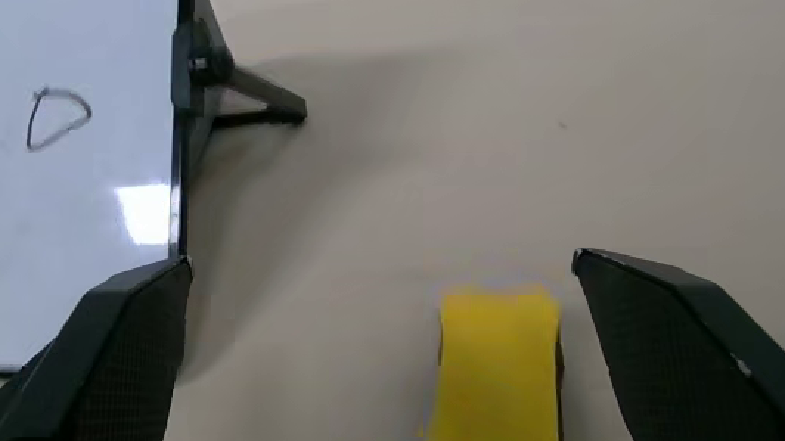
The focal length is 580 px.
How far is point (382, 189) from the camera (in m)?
0.245
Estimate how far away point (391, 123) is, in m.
0.281
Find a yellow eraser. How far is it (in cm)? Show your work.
Pixel: (495, 409)
Endpoints: (428, 424), (561, 422)
Apparent span = √((561 − 428)² + (424 − 422)²) = 133 px
Real span ≈ 3.2 cm
Depth = focal length × real span ÷ apparent span = 580 × 3.2 ÷ 133 = 14.0 cm
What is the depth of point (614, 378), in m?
0.092
